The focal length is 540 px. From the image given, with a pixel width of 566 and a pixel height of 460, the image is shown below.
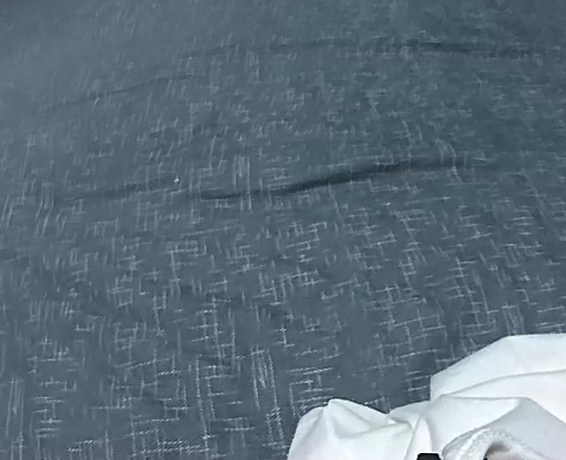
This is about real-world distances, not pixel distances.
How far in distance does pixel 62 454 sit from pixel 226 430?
0.279 ft

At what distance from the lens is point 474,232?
0.310 m

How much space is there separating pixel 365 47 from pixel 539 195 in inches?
8.54

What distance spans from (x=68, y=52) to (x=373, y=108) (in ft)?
1.047

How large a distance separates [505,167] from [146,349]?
0.864ft

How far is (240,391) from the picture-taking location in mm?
249

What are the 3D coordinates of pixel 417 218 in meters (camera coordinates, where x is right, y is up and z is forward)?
(0.082, 0.008, 0.320)

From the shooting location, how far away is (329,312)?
0.278 meters

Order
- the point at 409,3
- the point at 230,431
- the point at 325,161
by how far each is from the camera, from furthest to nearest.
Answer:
the point at 409,3 > the point at 325,161 > the point at 230,431

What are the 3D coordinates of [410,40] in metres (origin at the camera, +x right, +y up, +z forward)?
(0.107, 0.180, 0.470)

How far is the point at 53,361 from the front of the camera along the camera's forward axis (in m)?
0.263

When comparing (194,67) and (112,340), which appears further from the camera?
(194,67)

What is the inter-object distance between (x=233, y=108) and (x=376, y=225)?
0.155 meters

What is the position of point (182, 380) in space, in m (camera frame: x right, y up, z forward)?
(-0.052, -0.071, 0.254)

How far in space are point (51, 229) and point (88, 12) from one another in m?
0.343

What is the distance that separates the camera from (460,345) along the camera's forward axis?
26.0 centimetres

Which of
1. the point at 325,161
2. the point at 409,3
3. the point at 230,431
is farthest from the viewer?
the point at 409,3

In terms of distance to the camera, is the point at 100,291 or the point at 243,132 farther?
the point at 243,132

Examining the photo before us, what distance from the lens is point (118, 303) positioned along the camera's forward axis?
0.286m

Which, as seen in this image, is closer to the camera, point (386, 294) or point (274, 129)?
point (386, 294)

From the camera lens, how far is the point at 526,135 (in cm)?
37.8

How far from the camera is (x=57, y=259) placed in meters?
0.309

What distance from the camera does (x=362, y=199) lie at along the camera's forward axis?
33.2cm
